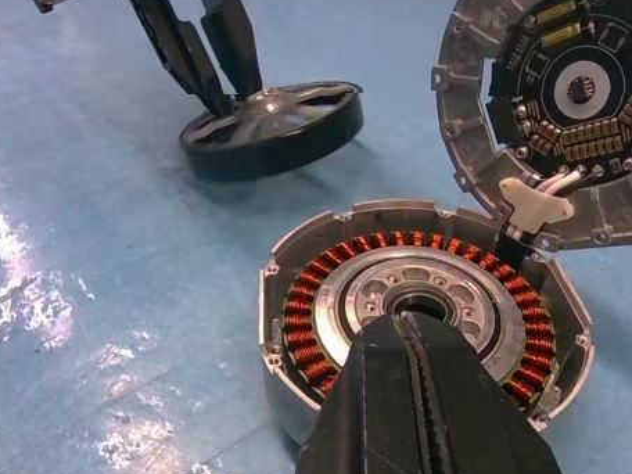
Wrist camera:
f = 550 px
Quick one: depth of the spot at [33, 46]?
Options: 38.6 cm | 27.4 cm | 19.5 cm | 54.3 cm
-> 38.6 cm
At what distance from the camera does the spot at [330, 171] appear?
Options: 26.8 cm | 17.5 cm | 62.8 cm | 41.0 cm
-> 26.8 cm
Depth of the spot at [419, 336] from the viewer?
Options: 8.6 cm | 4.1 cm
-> 8.6 cm
